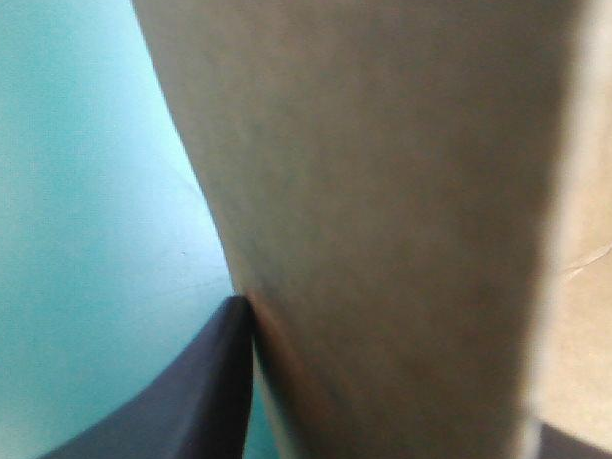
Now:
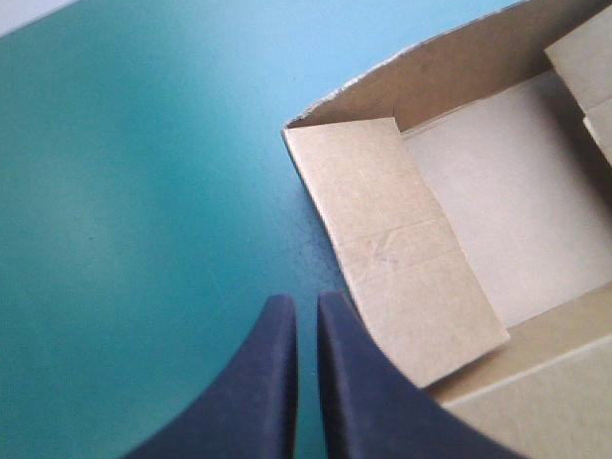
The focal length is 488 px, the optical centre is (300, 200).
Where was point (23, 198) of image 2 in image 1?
out of view
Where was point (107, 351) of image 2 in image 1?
out of view
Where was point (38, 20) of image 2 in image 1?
out of view
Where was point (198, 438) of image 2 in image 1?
on the gripper
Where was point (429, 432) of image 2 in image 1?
on the gripper
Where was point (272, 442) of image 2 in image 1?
on the gripper
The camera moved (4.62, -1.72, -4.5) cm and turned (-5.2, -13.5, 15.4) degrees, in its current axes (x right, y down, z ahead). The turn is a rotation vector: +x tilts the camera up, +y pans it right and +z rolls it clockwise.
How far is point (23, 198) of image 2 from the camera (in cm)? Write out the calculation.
In image 1: out of view, so can't triangulate
Estimated depth ~ 44.9 cm
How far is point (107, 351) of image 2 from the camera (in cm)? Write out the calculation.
In image 1: out of view, so can't triangulate
Estimated depth ~ 40.4 cm
